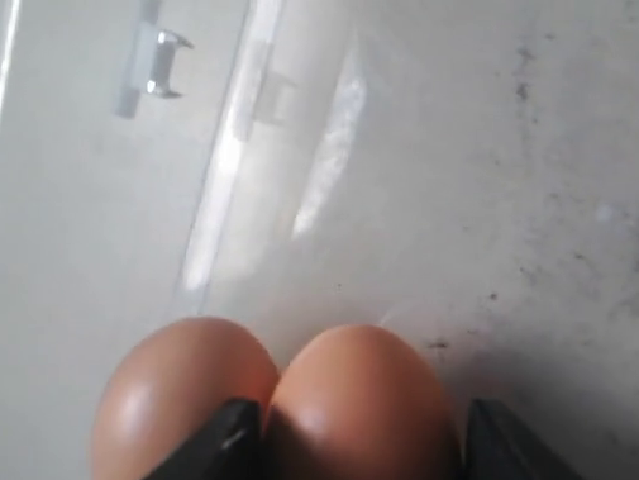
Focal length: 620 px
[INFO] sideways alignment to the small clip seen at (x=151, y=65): 6.2 cm to the left.
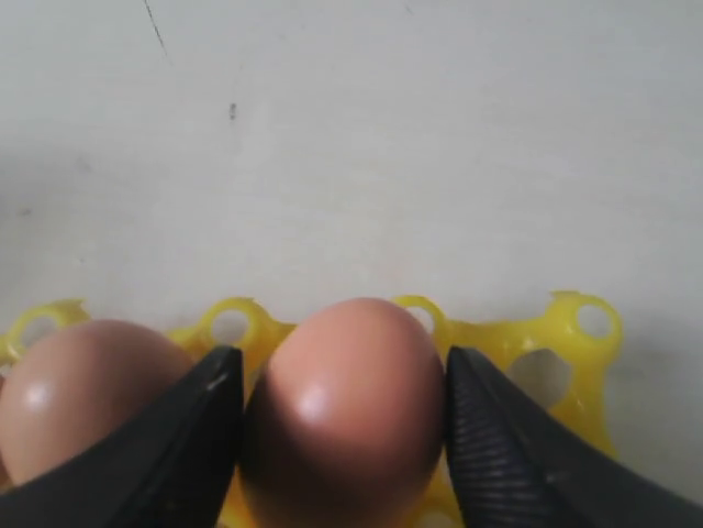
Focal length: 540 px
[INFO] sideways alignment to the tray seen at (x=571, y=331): 6.9 cm to the right.
